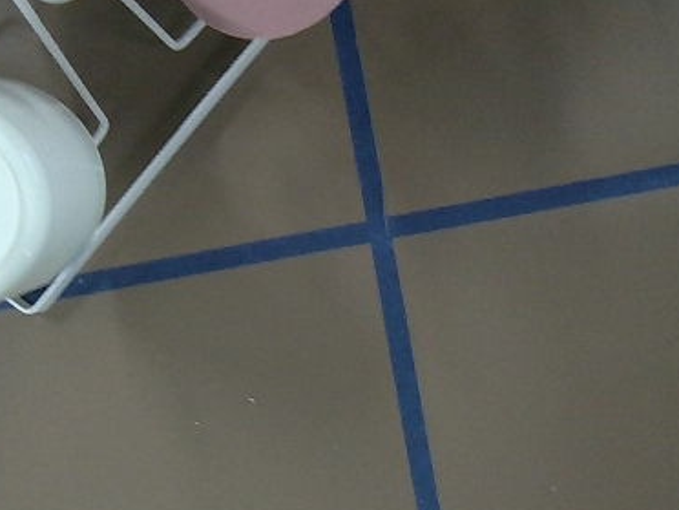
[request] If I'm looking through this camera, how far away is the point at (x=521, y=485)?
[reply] 36.8 centimeters.
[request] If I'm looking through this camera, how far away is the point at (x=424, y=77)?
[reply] 38.1 centimeters.
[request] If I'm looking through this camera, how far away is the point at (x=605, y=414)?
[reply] 36.8 centimeters.
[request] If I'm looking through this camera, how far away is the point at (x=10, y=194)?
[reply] 23.9 centimeters.
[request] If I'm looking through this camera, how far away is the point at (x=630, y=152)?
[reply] 37.5 centimeters.
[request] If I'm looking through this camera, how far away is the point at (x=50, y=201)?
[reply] 24.3 centimeters.
